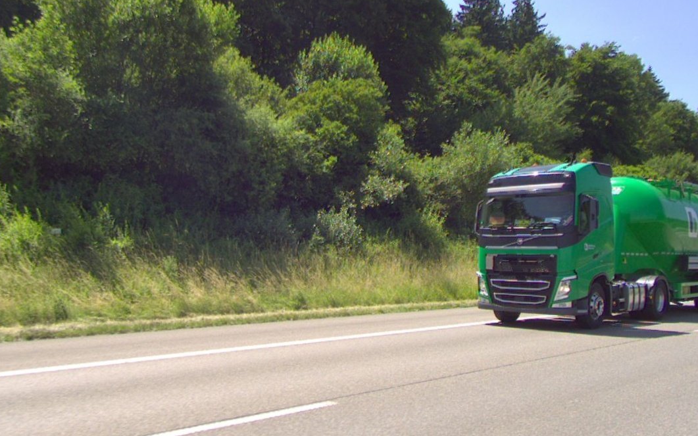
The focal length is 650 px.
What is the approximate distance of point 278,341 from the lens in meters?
11.7

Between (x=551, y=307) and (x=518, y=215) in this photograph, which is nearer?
(x=551, y=307)

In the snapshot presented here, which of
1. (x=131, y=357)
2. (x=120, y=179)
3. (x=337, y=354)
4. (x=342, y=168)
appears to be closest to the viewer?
(x=131, y=357)

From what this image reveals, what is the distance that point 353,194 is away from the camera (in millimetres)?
29833

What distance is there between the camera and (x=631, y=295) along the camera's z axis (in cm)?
1680

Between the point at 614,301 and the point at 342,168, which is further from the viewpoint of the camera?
the point at 342,168

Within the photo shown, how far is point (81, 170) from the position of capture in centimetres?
2294

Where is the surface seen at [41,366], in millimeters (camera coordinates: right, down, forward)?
(-4199, 1957, 8401)

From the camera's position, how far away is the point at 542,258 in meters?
15.4

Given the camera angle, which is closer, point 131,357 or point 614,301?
point 131,357

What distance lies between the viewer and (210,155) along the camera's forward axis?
77.2ft

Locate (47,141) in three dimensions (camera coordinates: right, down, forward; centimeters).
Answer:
(-947, -233, 1964)

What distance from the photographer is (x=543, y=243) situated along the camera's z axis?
50.5 ft

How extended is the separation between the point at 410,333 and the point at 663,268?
10011 mm

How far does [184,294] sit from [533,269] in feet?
28.3

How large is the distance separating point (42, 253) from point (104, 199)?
4050 mm

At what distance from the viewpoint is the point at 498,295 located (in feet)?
52.9

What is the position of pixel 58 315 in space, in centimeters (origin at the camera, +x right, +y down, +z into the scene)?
(-657, 210, 1398)

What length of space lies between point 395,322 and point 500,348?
178 inches

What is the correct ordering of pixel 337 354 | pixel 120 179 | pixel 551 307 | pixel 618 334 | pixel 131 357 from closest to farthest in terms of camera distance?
pixel 131 357, pixel 337 354, pixel 618 334, pixel 551 307, pixel 120 179

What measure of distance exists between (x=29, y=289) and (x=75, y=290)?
1098 millimetres

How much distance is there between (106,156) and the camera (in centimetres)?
2093

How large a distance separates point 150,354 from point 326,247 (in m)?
15.1
